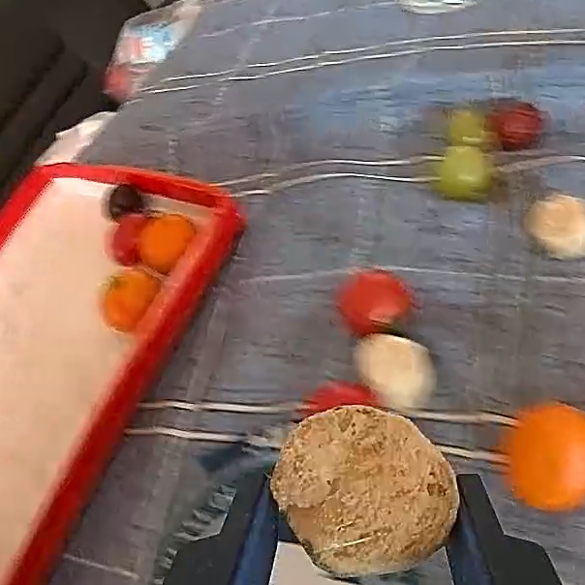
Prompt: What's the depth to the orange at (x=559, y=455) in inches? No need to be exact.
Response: Roughly 7 in.

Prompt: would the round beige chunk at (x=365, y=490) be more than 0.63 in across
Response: Yes.

